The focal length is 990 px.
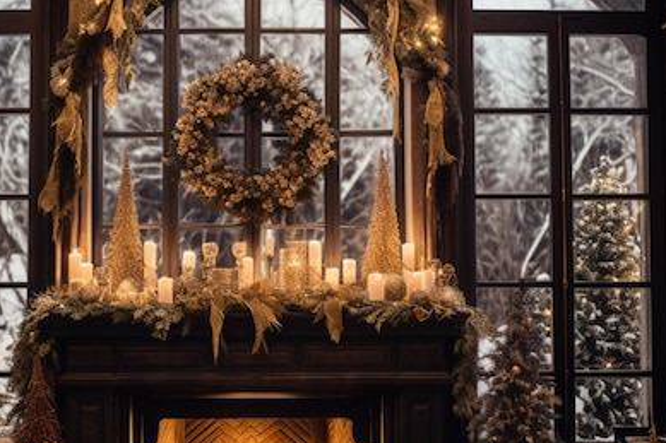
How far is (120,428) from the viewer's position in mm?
4811

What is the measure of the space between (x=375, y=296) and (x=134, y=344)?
122cm

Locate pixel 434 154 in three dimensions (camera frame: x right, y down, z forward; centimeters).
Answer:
(55, -36, 547)

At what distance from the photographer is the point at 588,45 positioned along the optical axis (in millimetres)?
5976

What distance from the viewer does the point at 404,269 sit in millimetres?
5371

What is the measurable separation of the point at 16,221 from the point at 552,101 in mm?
3191

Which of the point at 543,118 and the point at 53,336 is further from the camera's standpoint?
the point at 543,118

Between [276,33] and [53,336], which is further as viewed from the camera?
[276,33]

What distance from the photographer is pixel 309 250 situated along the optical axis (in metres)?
5.29

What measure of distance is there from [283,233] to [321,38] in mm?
1168

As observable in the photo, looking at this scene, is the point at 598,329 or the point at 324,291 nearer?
the point at 324,291

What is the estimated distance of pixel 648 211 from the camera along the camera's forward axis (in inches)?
232

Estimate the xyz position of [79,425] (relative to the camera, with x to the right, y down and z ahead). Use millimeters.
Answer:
(-1251, 1007, 4780)

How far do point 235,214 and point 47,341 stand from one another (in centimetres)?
125

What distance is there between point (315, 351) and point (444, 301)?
685mm

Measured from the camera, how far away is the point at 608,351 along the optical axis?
19.1 ft

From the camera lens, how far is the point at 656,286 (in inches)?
230

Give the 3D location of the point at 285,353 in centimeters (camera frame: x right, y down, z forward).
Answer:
(-24, 65, 486)

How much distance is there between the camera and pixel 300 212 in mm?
5732

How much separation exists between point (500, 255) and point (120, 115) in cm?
236

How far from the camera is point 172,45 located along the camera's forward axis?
5.72m
